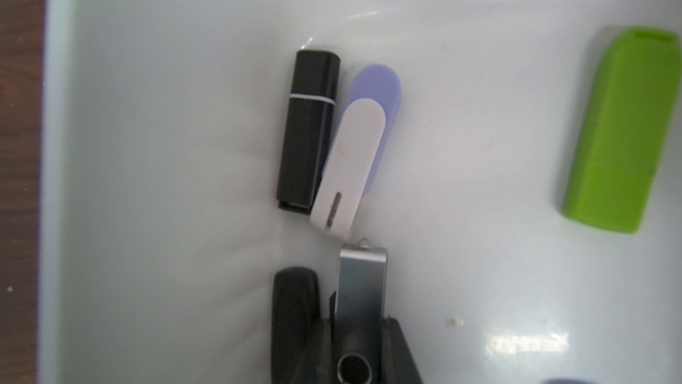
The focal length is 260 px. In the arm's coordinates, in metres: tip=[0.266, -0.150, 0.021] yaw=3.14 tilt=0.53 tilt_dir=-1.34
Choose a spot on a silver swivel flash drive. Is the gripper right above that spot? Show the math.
Silver swivel flash drive: at (362, 278)
Where the gripper would land: (360, 319)
Gap right in the image ≈ 0.002 m
Gap up in the image ≈ 0.016 m
Image right, in the arm's axes = (cos(yaw), sin(yaw)) = (cos(3.14), sin(3.14)) = (-1.000, 0.002)
Image up, in the arm's axes = (-sin(yaw), cos(yaw)) = (-0.002, -1.000)
Move = gap right × image right + gap up × image up = 0.002 × (-1.000, 0.002) + 0.016 × (-0.002, -1.000) = (-0.002, -0.016) m
New position = tip + move = (0.266, -0.150) + (-0.002, -0.016) = (0.264, -0.166) m
Distance to move = √((-0.002)² + (-0.016)²) = 0.016 m
Lined up (within 0.02 m)? 0.016 < 0.02, so yes
